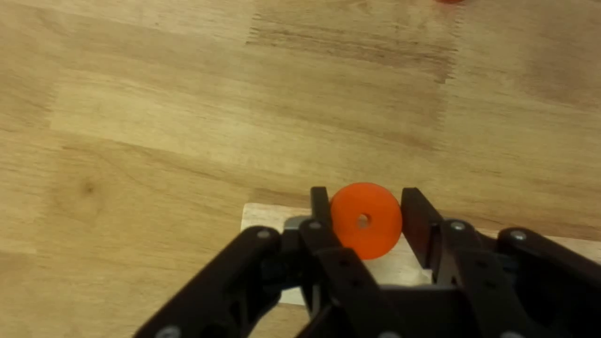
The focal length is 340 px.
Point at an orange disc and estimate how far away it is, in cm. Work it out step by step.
Position in the image: (364, 204)
Edge pixels: (361, 182), (372, 259)
Size in the image = √((372 - 361)² + (259 - 182)²) = 78 px
Actual size ≈ 3.7 cm
Distance from the camera = focal length · actual size / size in the image = 340 · 3.7 / 78 = 16.1 cm
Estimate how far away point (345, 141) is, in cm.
21.6
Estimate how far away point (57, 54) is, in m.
0.220
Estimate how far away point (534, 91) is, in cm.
22.1
